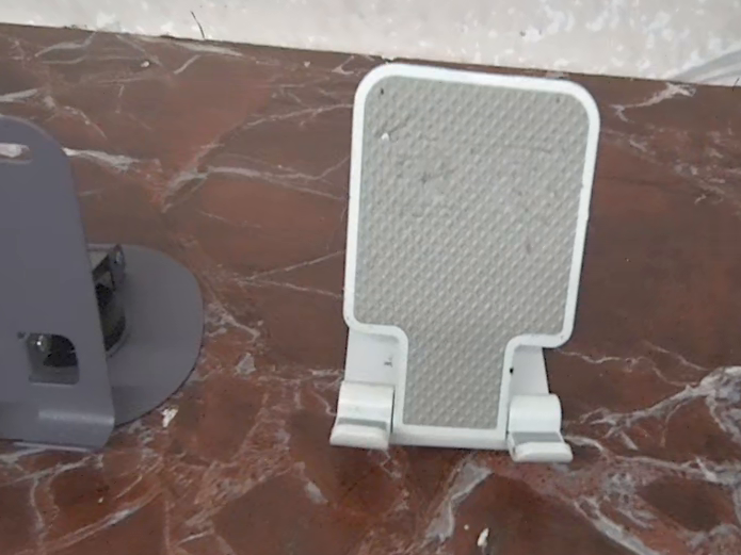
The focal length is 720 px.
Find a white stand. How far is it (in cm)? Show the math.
Pixel: (470, 242)
Edge pixels: (449, 447), (480, 73)
Size in the image = sqrt((480 - 449)^2 + (447 - 73)^2) = 375 px
Real size ≈ 10.0 cm
Depth = focal length * real size / size in the image = 720 * 10.0 / 375 = 19.2 cm
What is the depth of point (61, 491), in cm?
20.2
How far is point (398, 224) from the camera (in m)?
0.197
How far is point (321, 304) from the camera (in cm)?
26.3
